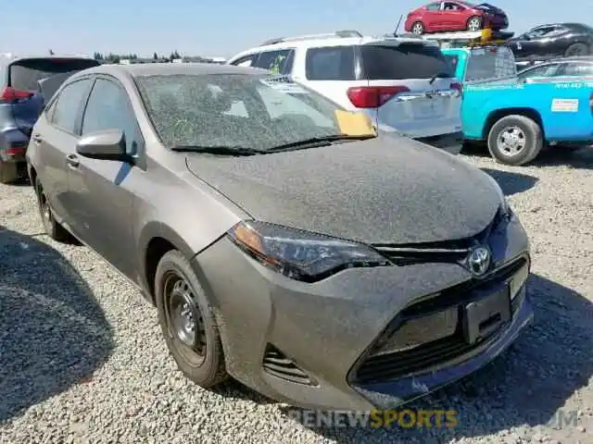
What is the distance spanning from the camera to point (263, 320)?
6.91 feet

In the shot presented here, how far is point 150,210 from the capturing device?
2.66 meters

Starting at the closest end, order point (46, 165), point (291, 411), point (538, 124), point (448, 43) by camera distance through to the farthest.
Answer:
point (291, 411)
point (46, 165)
point (538, 124)
point (448, 43)

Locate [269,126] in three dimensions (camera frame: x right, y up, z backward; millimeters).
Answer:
(-165, 580, -3172)

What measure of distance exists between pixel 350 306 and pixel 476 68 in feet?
24.5

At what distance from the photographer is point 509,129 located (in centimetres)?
768

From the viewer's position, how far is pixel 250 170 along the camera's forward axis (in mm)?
2564

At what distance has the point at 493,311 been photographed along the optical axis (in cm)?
232

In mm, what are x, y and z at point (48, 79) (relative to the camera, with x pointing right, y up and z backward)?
(-3114, 1798, -6586)

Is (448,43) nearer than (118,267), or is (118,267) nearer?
(118,267)

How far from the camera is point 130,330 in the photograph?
318cm

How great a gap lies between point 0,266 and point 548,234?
4.65 m

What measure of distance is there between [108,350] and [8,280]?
144 cm

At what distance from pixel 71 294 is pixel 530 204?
4.61 m

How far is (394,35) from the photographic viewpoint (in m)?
6.34

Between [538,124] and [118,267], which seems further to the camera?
[538,124]

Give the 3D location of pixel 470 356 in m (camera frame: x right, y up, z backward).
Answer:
(0.77, -0.59, -2.31)

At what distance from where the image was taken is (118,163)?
120 inches

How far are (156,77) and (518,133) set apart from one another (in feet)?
19.5

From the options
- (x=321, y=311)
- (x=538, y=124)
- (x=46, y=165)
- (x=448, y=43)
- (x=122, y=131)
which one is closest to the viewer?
(x=321, y=311)

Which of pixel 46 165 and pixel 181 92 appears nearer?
pixel 181 92

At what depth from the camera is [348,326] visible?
201 centimetres

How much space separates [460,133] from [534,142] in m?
1.85
